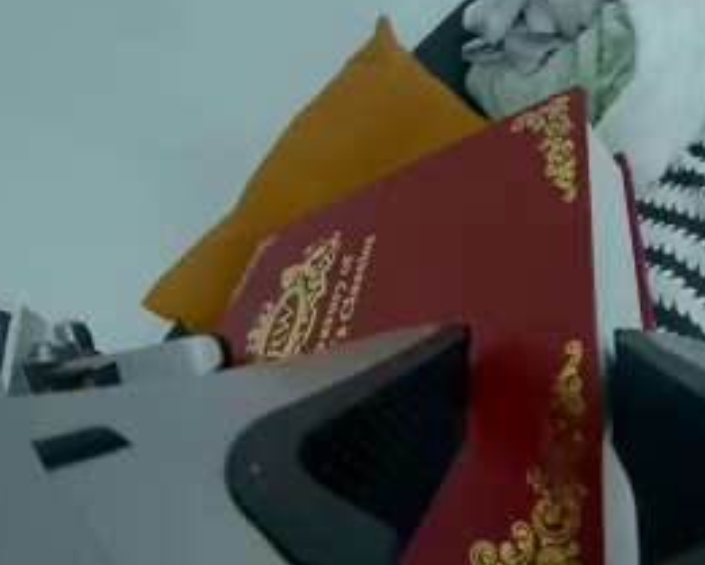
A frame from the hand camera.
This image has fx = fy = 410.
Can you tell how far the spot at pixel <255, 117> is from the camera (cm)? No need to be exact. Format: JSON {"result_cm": 71}
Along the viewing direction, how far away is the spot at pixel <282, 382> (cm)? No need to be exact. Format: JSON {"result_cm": 10}
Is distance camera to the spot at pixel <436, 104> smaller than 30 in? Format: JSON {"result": true}
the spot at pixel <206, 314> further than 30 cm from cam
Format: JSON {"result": true}
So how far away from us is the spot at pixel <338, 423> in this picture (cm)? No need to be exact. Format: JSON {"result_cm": 8}
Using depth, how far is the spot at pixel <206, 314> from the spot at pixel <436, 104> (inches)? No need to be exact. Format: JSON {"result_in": 17}
